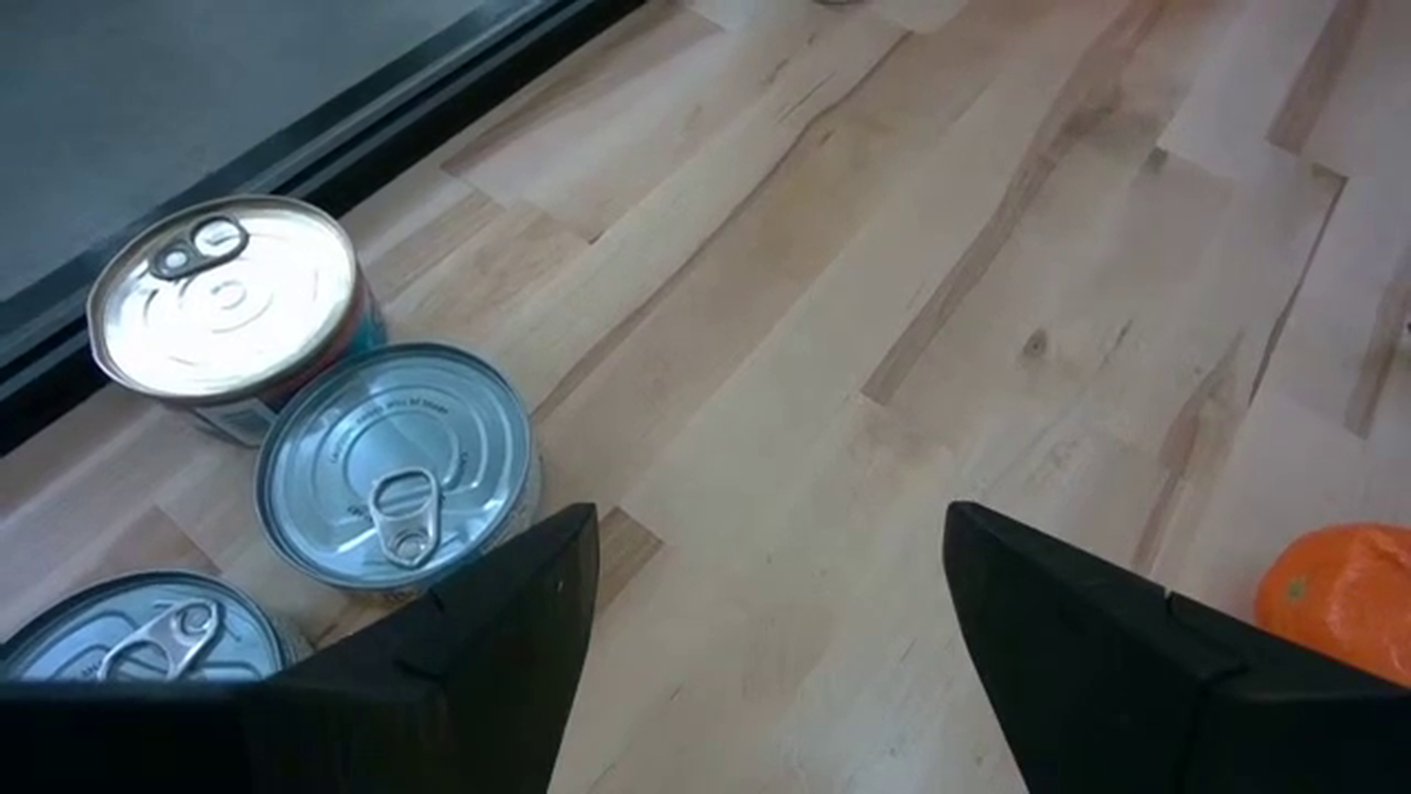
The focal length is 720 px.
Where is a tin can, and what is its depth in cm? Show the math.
Location: (397, 462)
Edge pixels: (272, 539), (517, 394)
Size in pixels = sqrt((517 - 272)^2 + (539 - 394)^2) = 285 px
Actual size ≈ 8.4 cm
Depth = focal length * actual size / size in pixels = 720 * 8.4 / 285 = 21.2 cm
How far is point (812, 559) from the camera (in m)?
0.251
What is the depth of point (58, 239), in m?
0.300
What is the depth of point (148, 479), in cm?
25.3
